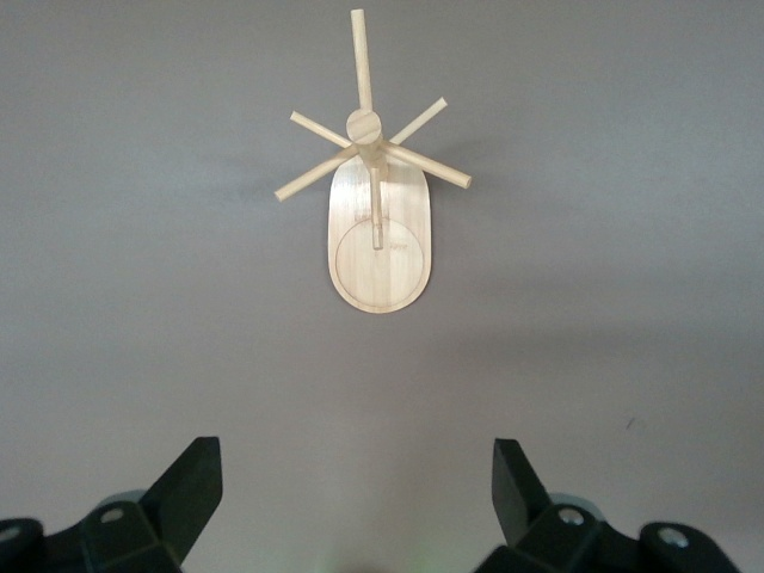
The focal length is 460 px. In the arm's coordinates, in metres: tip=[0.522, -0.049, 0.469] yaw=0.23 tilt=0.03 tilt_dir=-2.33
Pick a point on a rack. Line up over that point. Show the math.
Rack: at (376, 227)
Spot straight below the gripper: (387, 301)
Error right in the image: about -0.010 m
Error up in the image: about 0.098 m
Image right, in the arm's axes = (cos(yaw), sin(yaw)) = (cos(0.23), sin(0.23)) = (0.974, 0.228)
Image up, in the arm's axes = (-sin(yaw), cos(yaw)) = (-0.228, 0.974)
Move = error right * image right + error up * image up = -0.010 * (0.974, 0.228) + 0.098 * (-0.228, 0.974) = (-0.032, 0.093) m
Target = tip + move = (0.522, -0.049) + (-0.032, 0.093) = (0.490, 0.044) m
Length of the move = sqrt((-0.032)^2 + 0.093^2) = 0.098 m
Lined up already (within 0.02 m)? 0.098 >= 0.02, so no
